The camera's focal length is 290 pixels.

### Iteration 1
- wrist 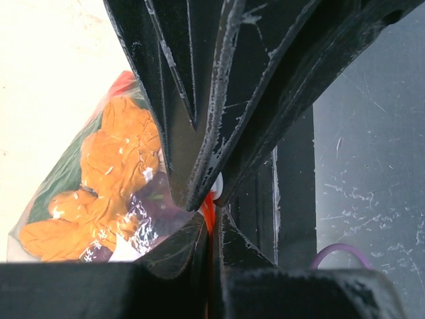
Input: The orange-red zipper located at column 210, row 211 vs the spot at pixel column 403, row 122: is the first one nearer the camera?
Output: yes

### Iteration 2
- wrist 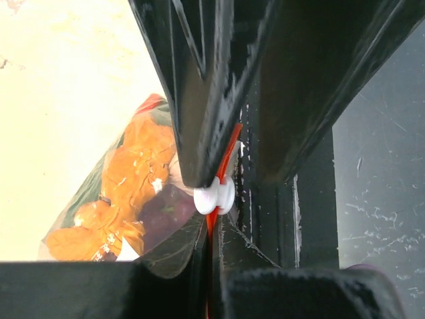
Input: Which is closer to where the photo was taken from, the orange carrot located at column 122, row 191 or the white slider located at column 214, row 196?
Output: white slider

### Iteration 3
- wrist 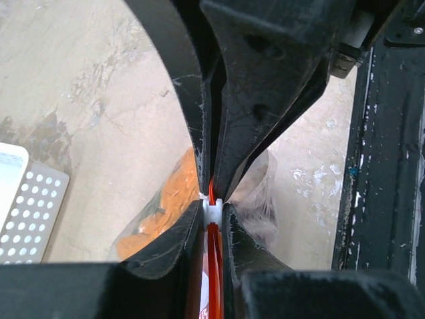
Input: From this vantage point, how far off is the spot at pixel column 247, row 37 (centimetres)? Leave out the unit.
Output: 5.7
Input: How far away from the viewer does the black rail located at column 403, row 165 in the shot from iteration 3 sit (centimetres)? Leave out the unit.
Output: 31.2
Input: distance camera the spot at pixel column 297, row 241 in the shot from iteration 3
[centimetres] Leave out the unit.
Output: 32.4
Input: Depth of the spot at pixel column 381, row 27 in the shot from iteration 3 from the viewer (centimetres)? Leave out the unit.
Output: 8.0
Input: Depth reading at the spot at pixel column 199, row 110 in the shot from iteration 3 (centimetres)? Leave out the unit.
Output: 10.0
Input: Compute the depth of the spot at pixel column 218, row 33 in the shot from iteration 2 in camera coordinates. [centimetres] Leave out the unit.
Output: 6.4
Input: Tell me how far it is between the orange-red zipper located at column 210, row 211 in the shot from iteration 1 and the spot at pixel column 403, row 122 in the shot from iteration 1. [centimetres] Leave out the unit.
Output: 33.5
